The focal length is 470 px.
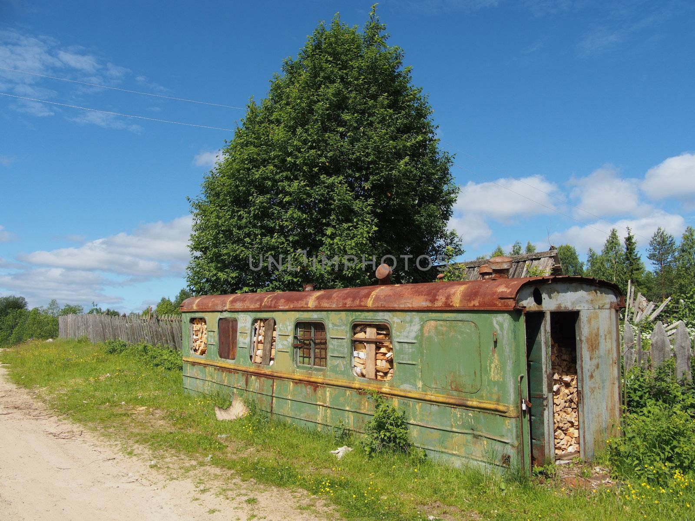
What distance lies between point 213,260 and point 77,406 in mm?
6530

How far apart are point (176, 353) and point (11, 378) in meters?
5.38

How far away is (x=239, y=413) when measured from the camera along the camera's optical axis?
382 inches

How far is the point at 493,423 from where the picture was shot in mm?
5805

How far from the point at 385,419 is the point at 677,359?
481 cm

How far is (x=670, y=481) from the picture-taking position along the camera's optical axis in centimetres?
533

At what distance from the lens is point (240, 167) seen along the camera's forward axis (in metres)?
15.4

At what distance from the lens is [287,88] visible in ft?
53.7

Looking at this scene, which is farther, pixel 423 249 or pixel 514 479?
pixel 423 249

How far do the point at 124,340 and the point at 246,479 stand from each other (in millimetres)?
16768

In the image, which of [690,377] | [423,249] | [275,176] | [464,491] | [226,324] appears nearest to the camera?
[464,491]

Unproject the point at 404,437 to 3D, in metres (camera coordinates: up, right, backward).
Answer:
(-2.56, 0.82, -6.74)

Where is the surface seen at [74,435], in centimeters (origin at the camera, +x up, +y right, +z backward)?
(-334, -520, -885)

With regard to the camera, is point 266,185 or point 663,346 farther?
point 266,185

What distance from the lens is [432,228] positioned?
17.2 meters

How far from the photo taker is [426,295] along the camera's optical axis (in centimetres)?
682

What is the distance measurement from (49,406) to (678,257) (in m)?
74.8

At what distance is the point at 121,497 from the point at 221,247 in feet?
34.4

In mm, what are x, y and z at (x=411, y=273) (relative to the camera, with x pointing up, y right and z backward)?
(-498, 2394, -17500)

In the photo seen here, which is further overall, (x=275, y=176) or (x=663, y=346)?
(x=275, y=176)

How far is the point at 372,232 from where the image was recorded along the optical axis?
556 inches

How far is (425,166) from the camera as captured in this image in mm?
16719

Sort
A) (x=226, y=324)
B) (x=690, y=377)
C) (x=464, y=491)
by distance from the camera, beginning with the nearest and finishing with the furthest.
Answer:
1. (x=464, y=491)
2. (x=690, y=377)
3. (x=226, y=324)
